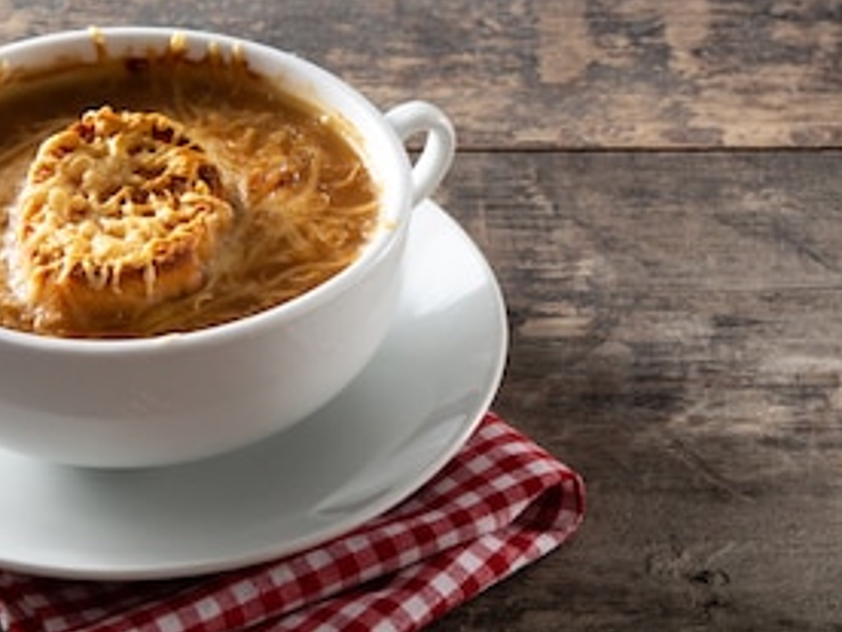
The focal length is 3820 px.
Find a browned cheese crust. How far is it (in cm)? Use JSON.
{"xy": [114, 221], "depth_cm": 82.6}
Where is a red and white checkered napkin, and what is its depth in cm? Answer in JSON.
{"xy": [144, 630], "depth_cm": 82.7}
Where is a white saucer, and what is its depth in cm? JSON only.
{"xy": [169, 499], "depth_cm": 84.0}
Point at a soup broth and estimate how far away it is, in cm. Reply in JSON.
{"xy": [190, 169], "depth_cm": 84.2}
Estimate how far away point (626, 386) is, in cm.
91.3
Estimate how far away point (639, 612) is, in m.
0.850
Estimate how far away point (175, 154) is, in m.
0.847
